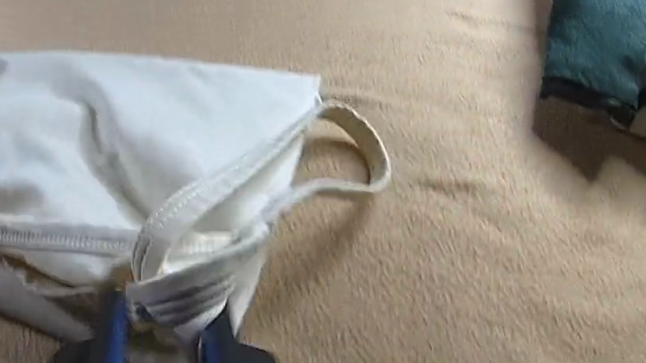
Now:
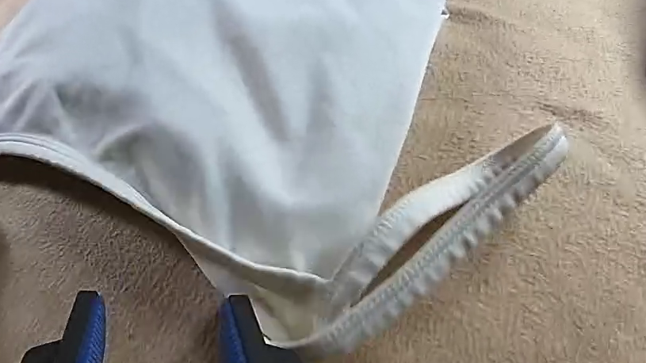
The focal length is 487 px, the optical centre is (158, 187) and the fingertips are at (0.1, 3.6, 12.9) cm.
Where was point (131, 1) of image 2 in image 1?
[14, 101]
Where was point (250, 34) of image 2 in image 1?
[126, 130]
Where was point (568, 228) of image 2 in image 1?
[457, 303]
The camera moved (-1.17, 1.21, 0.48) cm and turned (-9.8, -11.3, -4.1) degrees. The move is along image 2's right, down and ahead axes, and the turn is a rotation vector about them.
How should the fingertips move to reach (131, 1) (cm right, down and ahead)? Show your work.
In image 1: (14, 101)
Lens distortion: too large to triangulate
Depth by eye ≈ 25.2 cm
Right of the camera ≈ -1.5 cm
Down from the camera ≈ -10.2 cm
Offset = (right, down, depth) - fingertips = (-1.5, -10.2, 25.2) - (0.1, 3.6, 12.9) = (-1.6, -13.8, 12.3) cm
If I closed now, would that point be between the fingertips? no
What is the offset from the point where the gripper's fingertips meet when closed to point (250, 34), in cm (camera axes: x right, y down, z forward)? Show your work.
In image 1: (126, 130)
Lens distortion: too large to triangulate
Depth by eye ≈ 21.2 cm
Right of the camera ≈ 4.2 cm
Down from the camera ≈ -7.0 cm
Offset = (right, down, depth) - fingertips = (4.2, -7.0, 21.2) - (0.1, 3.6, 12.9) = (4.1, -10.6, 8.3) cm
If I closed now, would that point be between the fingertips? no
